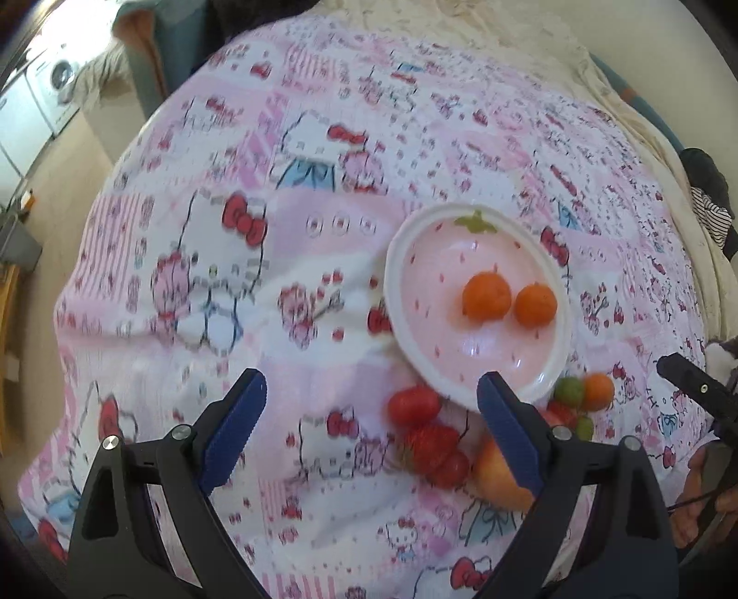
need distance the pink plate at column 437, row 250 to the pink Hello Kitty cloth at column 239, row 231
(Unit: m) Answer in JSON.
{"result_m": 0.173}

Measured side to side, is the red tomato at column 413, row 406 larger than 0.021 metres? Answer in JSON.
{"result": true}

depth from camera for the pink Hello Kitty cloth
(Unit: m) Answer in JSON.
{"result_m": 0.205}

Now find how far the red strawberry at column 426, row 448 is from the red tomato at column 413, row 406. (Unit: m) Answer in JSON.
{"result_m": 0.030}

